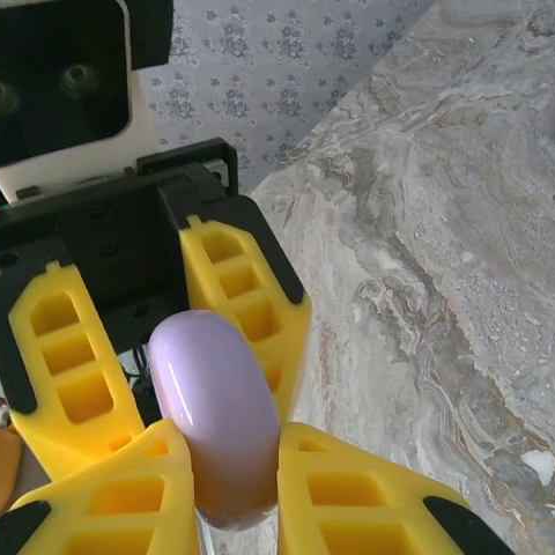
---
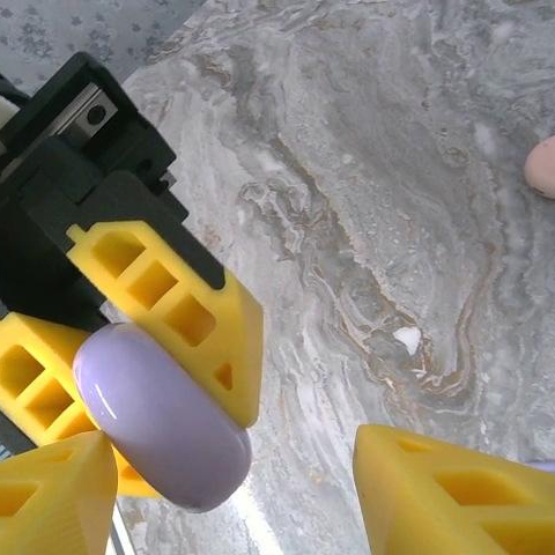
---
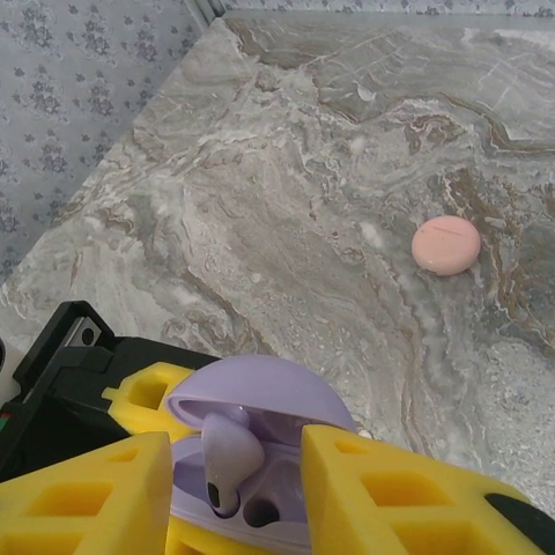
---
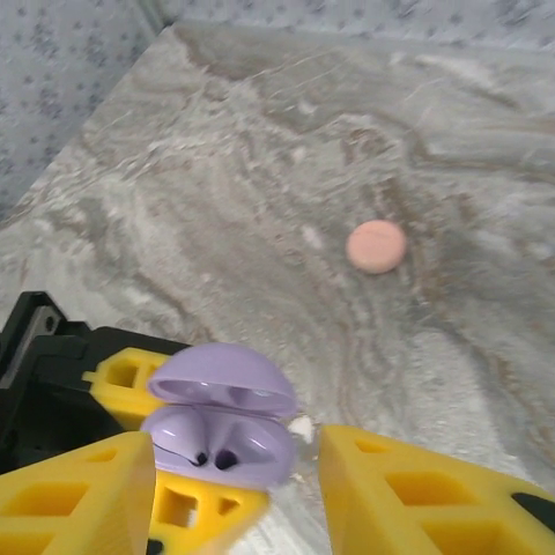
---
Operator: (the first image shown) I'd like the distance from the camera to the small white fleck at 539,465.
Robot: 0.297 meters.
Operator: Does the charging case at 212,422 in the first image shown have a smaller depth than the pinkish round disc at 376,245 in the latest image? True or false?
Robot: True.
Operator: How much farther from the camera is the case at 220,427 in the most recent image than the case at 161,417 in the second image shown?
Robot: 0.052 meters.
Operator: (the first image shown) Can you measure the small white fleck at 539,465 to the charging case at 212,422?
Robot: 0.317 meters.
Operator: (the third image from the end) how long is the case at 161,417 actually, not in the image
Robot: 0.043 meters.
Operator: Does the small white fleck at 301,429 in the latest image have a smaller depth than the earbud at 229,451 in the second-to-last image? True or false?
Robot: False.
